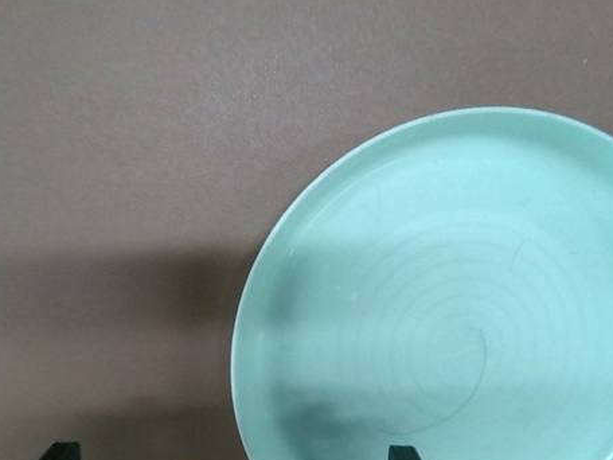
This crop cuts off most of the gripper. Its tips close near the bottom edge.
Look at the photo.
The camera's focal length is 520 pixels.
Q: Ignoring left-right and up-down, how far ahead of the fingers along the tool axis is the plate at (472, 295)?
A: 4.2 centimeters
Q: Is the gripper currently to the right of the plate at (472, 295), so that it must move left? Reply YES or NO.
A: NO
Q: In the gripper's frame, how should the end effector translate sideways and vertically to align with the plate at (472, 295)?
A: 8.9 centimeters right / 4.5 centimeters up
